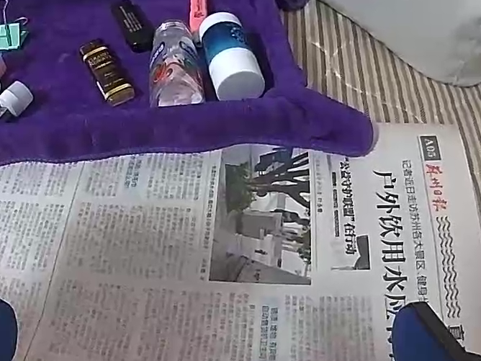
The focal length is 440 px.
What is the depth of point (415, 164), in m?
0.28
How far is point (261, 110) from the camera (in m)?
0.28
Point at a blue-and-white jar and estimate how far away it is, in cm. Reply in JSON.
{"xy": [230, 55], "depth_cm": 30.8}
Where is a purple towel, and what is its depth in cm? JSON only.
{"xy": [67, 125], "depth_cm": 28.9}
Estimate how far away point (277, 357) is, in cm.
22.3
